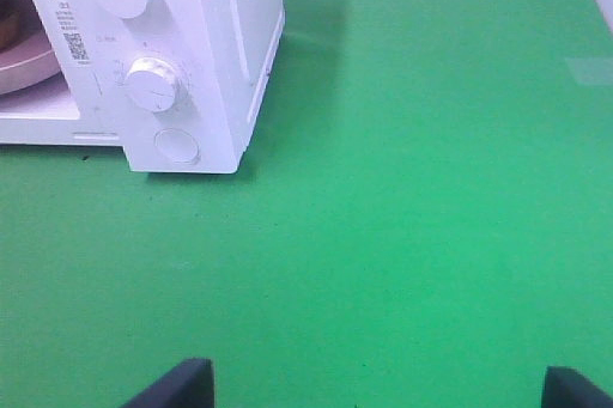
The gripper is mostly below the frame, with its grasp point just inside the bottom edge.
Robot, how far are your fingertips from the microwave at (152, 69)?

Around 0.390 metres, I'd say.

